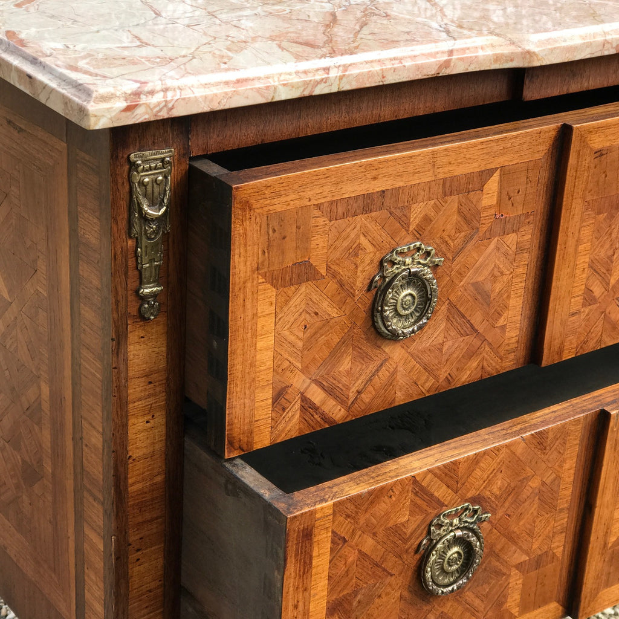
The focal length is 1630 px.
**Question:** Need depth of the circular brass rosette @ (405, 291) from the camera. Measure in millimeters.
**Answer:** The circular brass rosette @ (405, 291) sits about 1648 millimeters away.

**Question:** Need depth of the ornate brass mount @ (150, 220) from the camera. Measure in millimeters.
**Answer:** The ornate brass mount @ (150, 220) sits about 1522 millimeters away.

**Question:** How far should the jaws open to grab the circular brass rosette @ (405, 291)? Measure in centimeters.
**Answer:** That'd be about 6.7 centimeters.

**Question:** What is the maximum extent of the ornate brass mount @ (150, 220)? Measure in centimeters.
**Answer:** Probably 15.7 centimeters.

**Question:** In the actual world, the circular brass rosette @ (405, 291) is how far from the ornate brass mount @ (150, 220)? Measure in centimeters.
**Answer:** 28.4 centimeters

